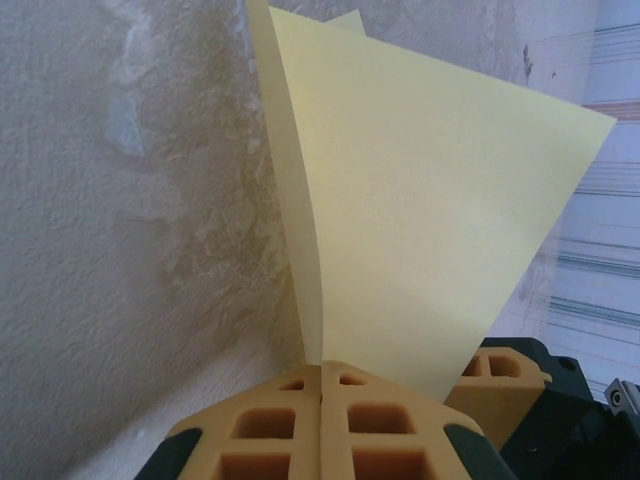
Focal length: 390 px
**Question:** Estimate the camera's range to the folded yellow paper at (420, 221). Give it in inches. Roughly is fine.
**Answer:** 4

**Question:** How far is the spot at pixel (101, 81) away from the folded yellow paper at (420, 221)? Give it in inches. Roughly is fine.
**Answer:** 3

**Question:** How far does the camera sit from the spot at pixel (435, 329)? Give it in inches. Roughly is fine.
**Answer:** 4

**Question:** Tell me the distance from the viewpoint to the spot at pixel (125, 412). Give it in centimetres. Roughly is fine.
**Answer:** 9

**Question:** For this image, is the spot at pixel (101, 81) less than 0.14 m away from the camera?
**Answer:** Yep.

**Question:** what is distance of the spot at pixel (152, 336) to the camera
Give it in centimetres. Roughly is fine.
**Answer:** 9

